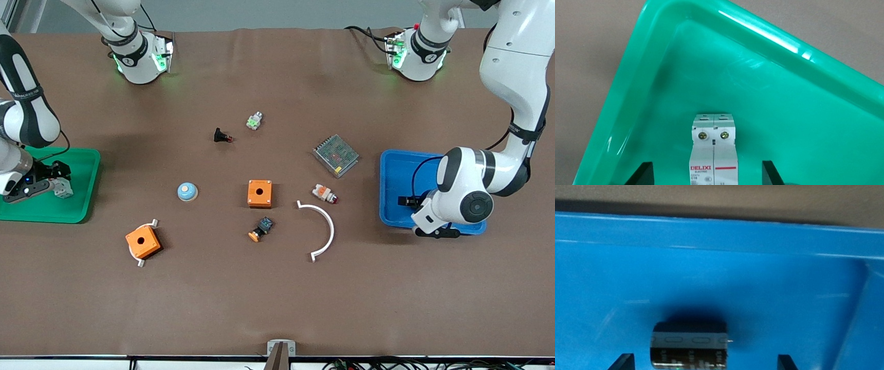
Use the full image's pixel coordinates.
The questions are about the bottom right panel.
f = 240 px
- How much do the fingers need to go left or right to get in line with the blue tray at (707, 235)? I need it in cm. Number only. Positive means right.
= 0.4
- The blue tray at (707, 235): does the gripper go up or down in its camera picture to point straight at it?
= up
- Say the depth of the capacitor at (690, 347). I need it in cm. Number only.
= 14.4
